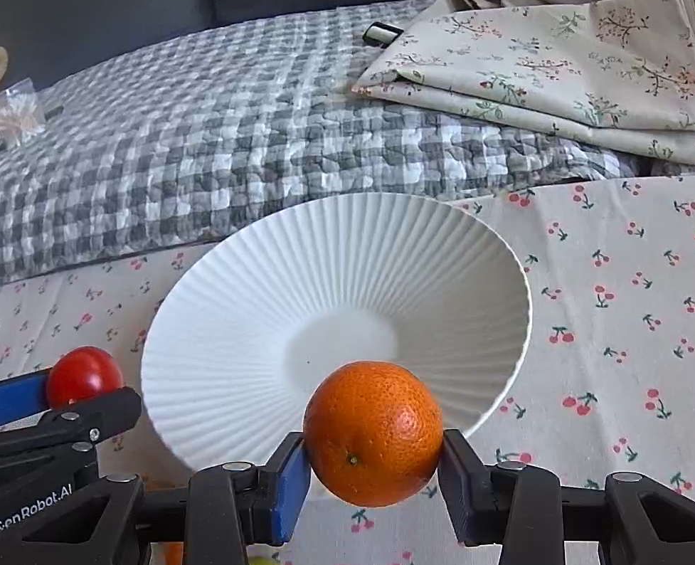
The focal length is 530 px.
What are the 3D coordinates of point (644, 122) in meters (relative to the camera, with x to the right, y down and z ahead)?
(0.230, -0.129, 0.356)

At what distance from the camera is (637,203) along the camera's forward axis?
326 millimetres

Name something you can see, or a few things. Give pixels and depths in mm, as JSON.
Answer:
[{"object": "orange", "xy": [373, 432], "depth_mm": 117}, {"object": "ribbed plate", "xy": [246, 307], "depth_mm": 331}]

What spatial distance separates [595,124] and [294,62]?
342 mm

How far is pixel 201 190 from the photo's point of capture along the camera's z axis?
424 mm

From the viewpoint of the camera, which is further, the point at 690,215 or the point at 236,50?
the point at 236,50

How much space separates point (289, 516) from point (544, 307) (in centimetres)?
24.7

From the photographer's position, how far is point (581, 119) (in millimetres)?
375

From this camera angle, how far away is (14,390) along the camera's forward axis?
196 millimetres

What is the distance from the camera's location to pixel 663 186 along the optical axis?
0.326 m

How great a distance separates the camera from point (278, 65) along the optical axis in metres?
0.571

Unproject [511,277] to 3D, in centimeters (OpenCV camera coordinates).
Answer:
(8.7, -0.3, 27.3)

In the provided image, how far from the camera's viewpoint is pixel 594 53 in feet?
1.425

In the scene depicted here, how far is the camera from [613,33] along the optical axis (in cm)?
43.5

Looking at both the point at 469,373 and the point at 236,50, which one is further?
the point at 236,50

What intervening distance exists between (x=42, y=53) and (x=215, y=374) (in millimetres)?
921

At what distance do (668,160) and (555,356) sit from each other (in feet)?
0.646

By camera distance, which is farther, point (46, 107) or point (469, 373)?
point (46, 107)
